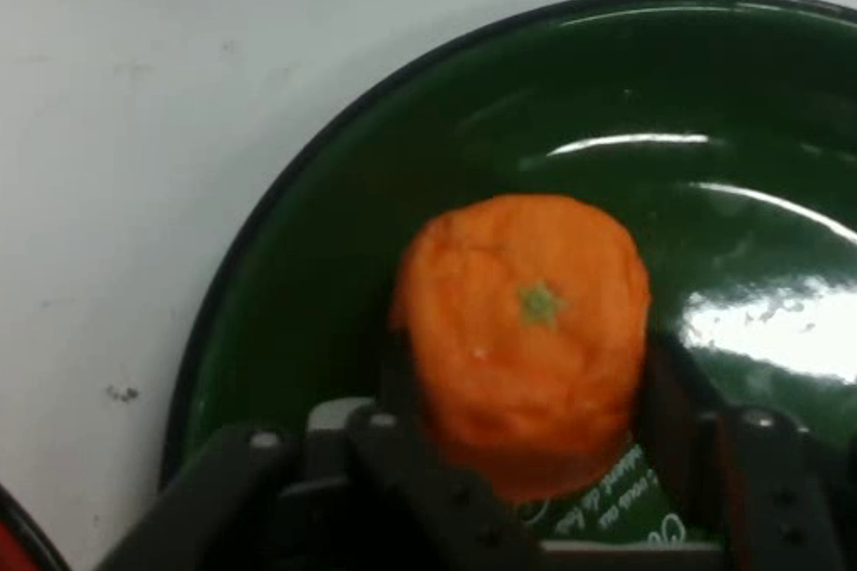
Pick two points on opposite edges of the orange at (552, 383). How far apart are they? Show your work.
Actual span ≈ 5.2 cm
Edge pixels: (480, 202), (592, 482)
Apparent span = √((592 - 480)² + (482 - 202)²) = 302 px
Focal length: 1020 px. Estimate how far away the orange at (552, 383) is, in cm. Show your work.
Distance = focal length · actual span / apparent span = 1020 · 5.2 / 302 = 17.6 cm
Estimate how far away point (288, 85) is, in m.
0.276
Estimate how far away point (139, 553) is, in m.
0.105
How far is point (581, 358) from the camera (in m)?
0.167
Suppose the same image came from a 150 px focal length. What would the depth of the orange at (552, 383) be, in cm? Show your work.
Distance = focal length · actual span / apparent span = 150 · 5.2 / 302 = 2.6 cm
